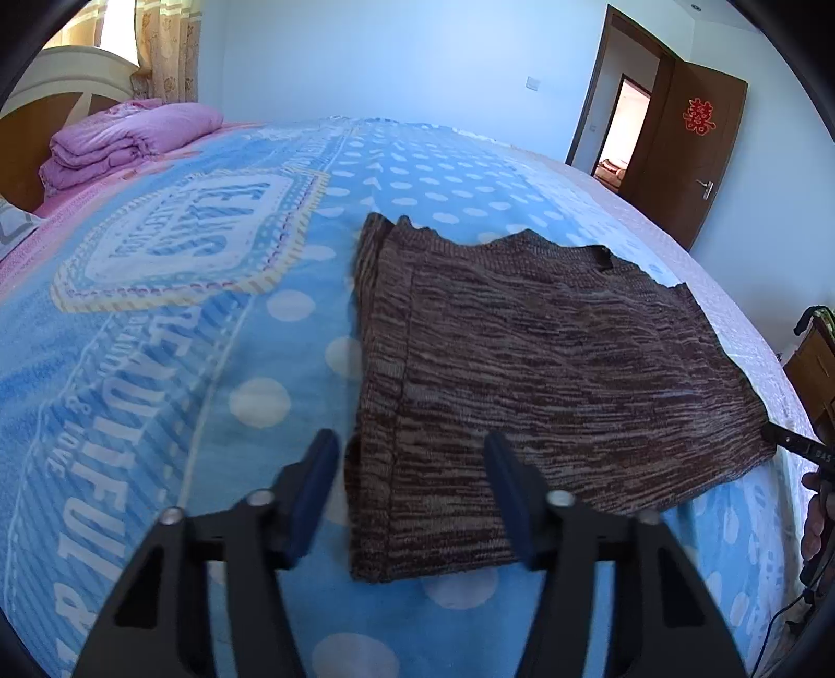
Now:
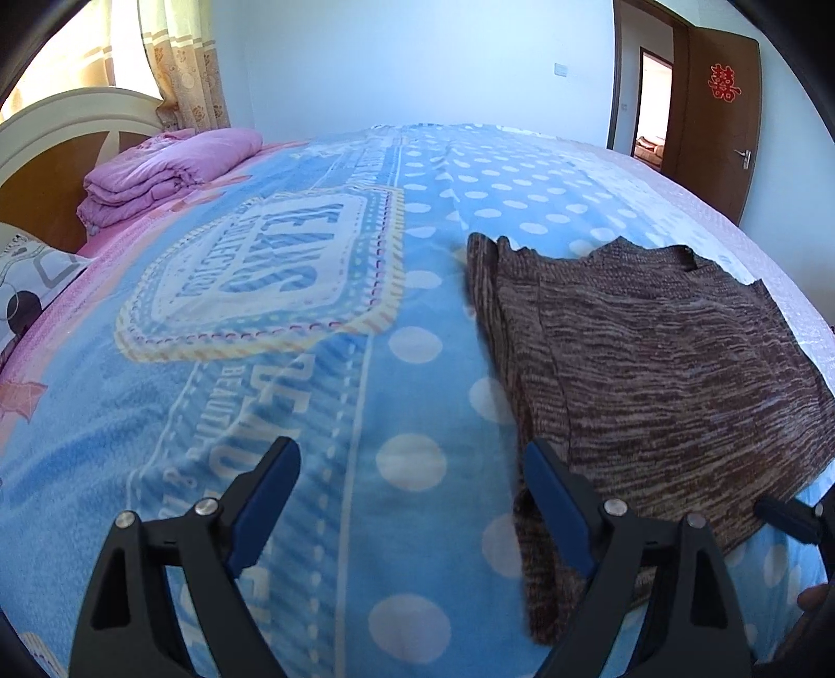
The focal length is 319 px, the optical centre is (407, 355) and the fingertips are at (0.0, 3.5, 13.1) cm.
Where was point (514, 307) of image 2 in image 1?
[390, 262]
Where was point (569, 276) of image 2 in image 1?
[459, 252]
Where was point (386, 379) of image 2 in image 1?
[256, 332]
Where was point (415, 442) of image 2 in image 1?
[267, 386]
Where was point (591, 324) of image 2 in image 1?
[465, 288]
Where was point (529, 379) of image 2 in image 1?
[377, 317]
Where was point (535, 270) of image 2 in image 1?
[426, 242]
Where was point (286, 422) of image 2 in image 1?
[167, 362]
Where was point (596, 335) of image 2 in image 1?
[468, 298]
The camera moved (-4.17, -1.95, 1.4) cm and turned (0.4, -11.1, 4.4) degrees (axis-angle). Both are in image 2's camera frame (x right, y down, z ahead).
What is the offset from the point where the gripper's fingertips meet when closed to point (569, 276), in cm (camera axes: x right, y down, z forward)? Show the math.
In image 1: (459, 252)
Lens distortion: too large to triangulate
Depth by eye ≈ 21.0 cm
Right of the camera ≈ 12.0 cm
Down from the camera ≈ -5.9 cm
From the fingertips = (right, down, depth) - fingertips = (12.0, -5.9, 21.0) - (0.0, 3.5, 13.1) = (12.0, -9.4, 7.9) cm
Between the fingers? no
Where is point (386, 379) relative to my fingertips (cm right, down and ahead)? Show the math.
In image 1: (256, 332)
Lens distortion: too large to triangulate
Depth by eye ≈ 16.4 cm
Right of the camera = (x - centre x) * depth / focal length = (386 - 407) * 16.4 / 319 = -1.1 cm
Down from the camera = (y - centre y) * depth / focal length = (379 - 355) * 16.4 / 319 = 1.2 cm
From the fingertips = (right, down, depth) - fingertips = (-1.1, 1.2, 16.4) - (0.0, 3.5, 13.1) = (-1.1, -2.3, 3.3) cm
Between the fingers? no
